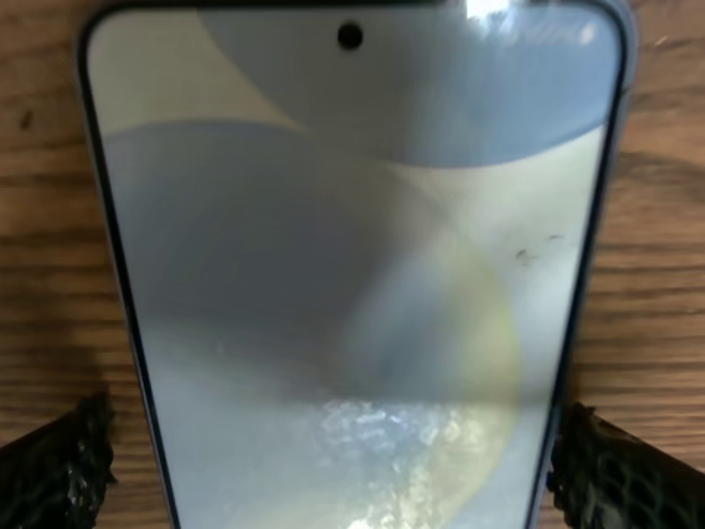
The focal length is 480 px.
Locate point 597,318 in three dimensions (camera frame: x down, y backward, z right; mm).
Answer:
(10, -90, 46)

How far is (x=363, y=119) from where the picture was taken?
2.64 inches

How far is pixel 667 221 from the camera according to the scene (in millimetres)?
83

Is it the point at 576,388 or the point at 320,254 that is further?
the point at 576,388

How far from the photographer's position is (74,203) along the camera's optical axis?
0.08 m

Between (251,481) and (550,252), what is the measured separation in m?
0.07

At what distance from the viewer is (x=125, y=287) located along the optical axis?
0.252 ft

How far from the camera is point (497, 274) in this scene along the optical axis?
77 mm

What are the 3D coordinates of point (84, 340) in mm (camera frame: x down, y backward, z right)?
(14, -89, -51)

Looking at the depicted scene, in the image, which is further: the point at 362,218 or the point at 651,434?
the point at 651,434

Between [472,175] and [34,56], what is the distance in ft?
0.22

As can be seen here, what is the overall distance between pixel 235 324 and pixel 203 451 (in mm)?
29

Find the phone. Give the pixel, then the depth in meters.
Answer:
(353, 265), 0.076 meters

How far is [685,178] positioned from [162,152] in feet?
0.27

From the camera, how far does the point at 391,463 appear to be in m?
0.09

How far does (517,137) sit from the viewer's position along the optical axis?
69 millimetres

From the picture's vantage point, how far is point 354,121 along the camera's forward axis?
67 mm
